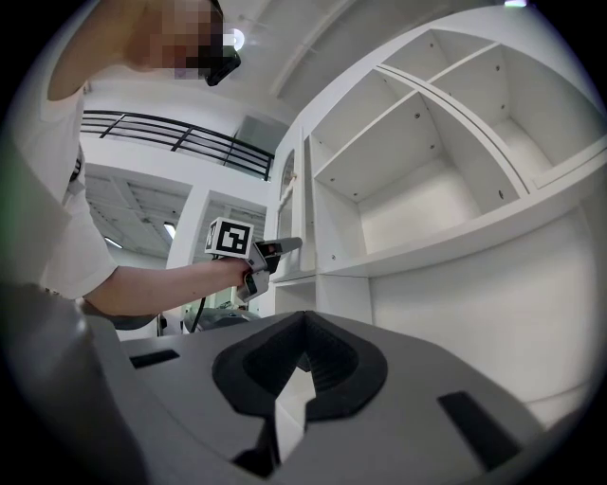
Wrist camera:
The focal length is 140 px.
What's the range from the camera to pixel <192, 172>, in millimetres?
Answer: 1398 millimetres, roughly.
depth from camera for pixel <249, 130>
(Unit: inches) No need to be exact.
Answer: I'd estimate 121 inches.
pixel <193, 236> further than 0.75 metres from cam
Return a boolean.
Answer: true
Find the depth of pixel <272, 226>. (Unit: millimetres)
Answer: Roughly 1507 millimetres from the viewpoint.
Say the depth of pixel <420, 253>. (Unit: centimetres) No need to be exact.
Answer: 20 centimetres or so.
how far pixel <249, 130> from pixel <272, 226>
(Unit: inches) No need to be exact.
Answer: approx 131 inches
